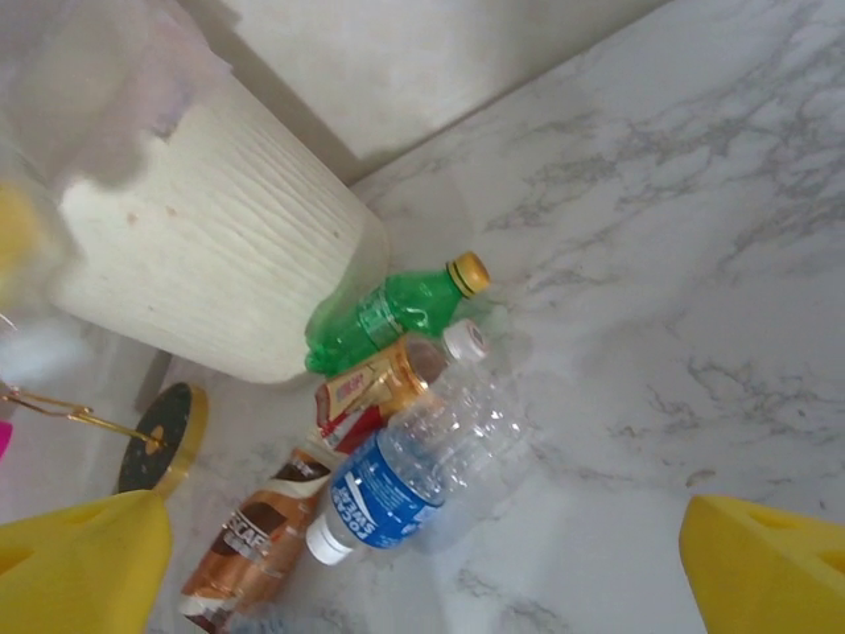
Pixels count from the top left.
If the camera pans steadily, which direction, right or left, keeps the large cream-white round bin at (215,251) in view the longest?
=> left
If the camera pans left, does the large cream-white round bin at (215,251) leave the frame later or earlier than whatever is at the centre right now?
=> later
